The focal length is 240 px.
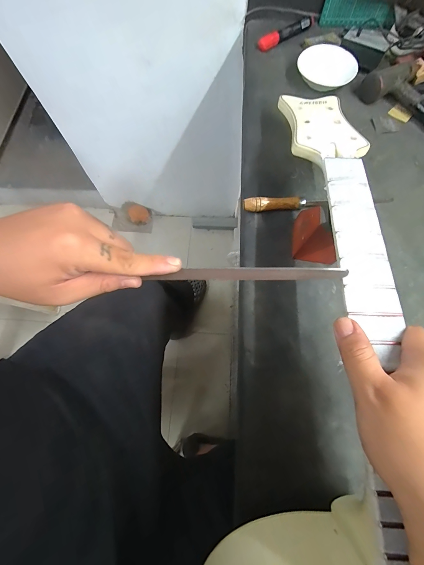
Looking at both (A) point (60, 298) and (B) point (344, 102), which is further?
(B) point (344, 102)

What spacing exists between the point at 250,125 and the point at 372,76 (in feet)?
0.746

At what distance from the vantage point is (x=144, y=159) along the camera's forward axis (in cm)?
94.6

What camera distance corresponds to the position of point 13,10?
733 millimetres

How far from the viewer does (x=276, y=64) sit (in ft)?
1.562

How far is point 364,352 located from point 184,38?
2.497ft

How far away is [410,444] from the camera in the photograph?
0.476ft

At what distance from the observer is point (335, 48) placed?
0.443 metres

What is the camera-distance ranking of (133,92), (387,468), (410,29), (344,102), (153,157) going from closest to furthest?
(387,468) → (344,102) → (410,29) → (133,92) → (153,157)

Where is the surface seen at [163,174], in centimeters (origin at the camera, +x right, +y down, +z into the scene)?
(-20.3, -44.8, 100.5)

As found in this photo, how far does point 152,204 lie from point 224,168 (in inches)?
15.49

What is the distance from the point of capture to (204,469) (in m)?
0.436

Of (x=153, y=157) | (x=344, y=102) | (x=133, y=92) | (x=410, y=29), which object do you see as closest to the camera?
(x=344, y=102)

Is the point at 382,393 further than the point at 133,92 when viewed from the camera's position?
No

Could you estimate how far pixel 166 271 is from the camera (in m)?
0.218

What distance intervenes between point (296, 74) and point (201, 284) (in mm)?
763

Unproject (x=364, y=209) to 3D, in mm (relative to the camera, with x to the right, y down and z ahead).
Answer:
(162, -78, 257)

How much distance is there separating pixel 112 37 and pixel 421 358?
0.855m

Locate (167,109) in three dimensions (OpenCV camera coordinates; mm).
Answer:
(-138, -535, 744)

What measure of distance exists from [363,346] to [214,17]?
71.8 cm

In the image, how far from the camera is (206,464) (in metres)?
0.440

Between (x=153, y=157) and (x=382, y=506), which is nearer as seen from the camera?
(x=382, y=506)

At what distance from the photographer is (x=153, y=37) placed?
0.571m
